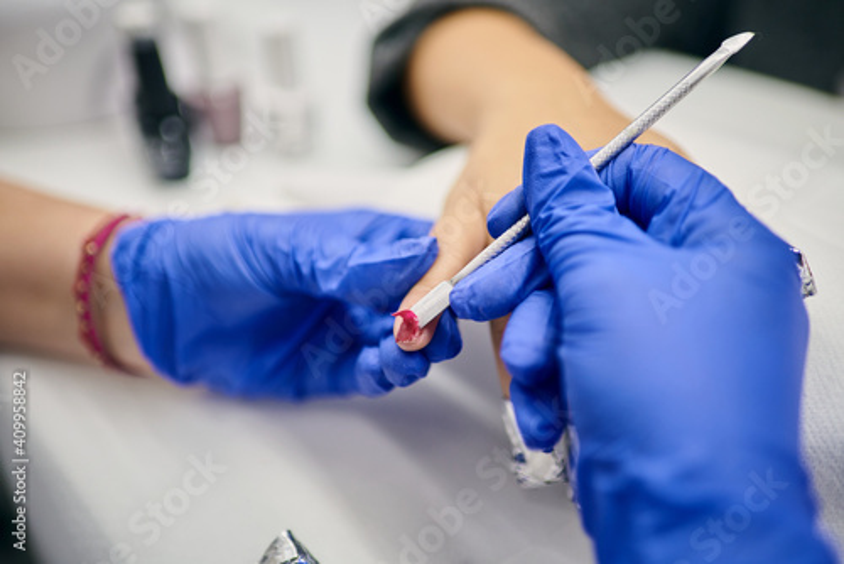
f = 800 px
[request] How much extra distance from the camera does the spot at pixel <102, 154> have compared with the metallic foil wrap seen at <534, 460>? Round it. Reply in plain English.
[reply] Compared with the metallic foil wrap seen at <534, 460>, the spot at pixel <102, 154> is farther from the lens by 23 cm.
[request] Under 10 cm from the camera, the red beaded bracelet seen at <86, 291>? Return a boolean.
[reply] False
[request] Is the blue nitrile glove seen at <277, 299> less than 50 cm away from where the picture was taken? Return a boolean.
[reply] True
